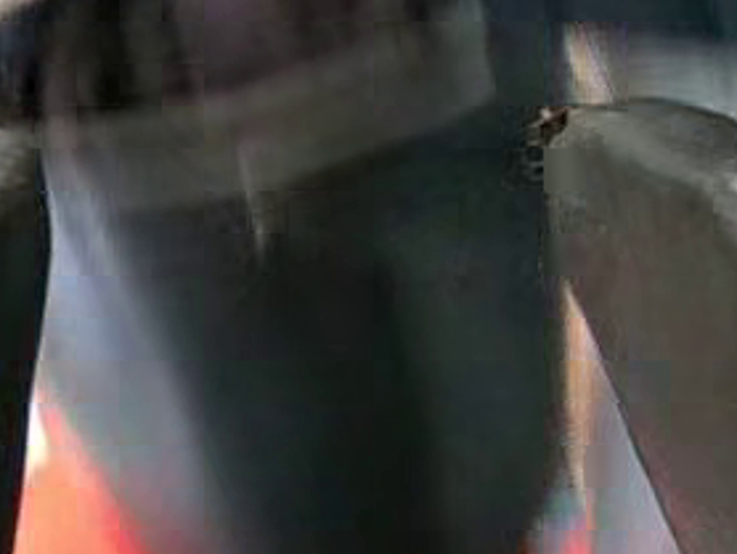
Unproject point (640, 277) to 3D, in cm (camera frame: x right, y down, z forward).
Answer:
(2.2, 0.0, 9.1)

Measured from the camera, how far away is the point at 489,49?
0.321 meters

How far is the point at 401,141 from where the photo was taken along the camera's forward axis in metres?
0.321

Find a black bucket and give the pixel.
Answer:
(284,308)

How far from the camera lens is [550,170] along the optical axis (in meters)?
0.111

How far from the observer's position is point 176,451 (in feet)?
1.293

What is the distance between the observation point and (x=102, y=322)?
354 millimetres

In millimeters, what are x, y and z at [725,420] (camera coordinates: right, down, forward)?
(24, 9, 80)

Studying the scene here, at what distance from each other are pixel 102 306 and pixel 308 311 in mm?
68

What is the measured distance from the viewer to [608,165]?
9.6 cm

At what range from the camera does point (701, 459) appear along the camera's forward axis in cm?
8.4

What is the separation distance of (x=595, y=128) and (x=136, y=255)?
25.1cm

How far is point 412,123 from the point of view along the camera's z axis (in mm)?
319
